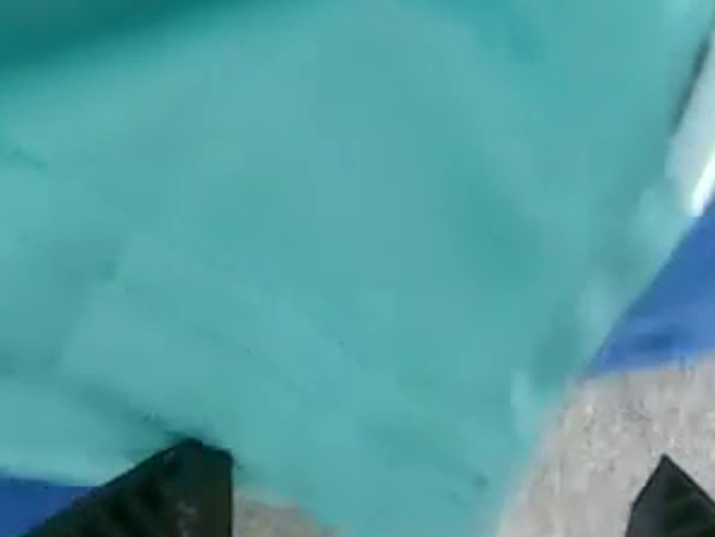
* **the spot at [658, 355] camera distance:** 6 in.
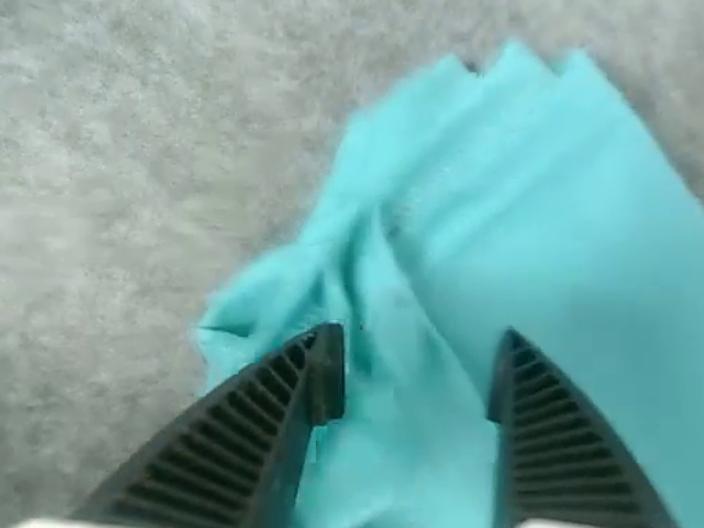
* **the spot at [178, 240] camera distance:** 7 in.
